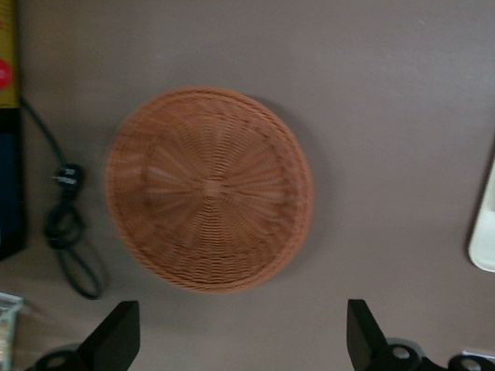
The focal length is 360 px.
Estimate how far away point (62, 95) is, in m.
0.546
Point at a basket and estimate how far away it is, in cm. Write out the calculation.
Location: (210, 201)
Opposite edges: (106, 189), (312, 189)
Span in the image = 312 - 106 = 206 px
Physical span ≈ 28.9 cm
Depth = focal length * physical span / span in the image = 360 * 28.9 / 206 = 50.5 cm
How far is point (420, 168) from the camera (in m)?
0.520
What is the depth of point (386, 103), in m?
0.508
